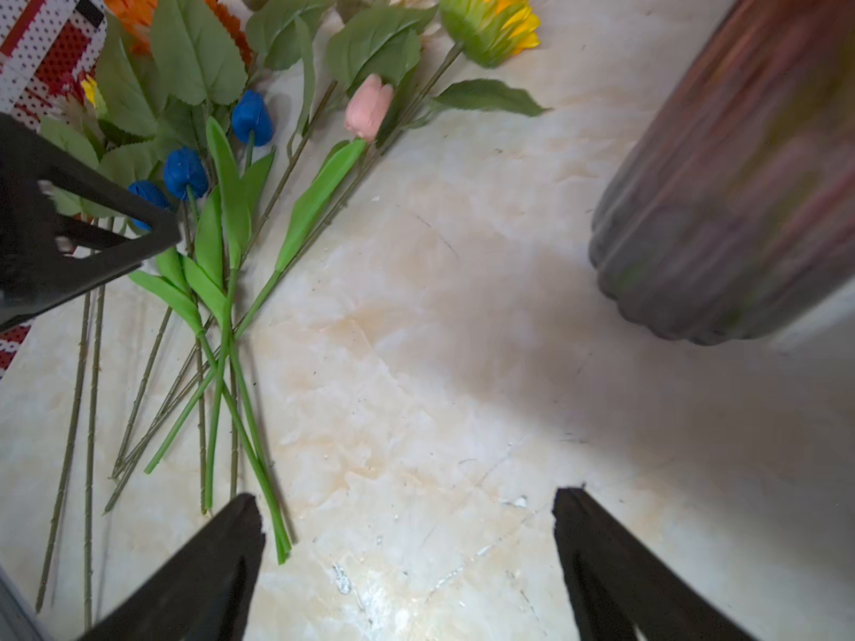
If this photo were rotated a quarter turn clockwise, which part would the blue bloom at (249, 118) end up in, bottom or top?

top

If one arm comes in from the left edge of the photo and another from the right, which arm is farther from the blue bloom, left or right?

right

